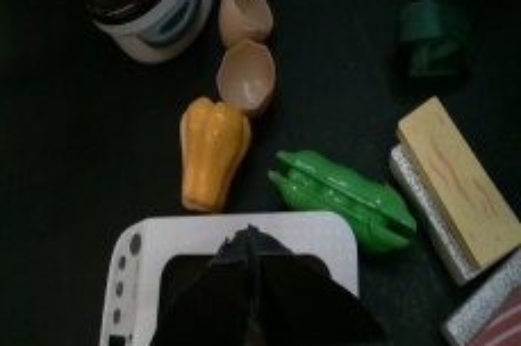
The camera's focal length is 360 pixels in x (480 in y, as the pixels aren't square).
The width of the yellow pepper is 1.6 inches.
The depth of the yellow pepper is 9.4 inches.
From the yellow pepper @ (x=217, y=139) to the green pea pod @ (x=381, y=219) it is 4.3 inches.
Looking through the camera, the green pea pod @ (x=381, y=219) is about 8.3 inches away.
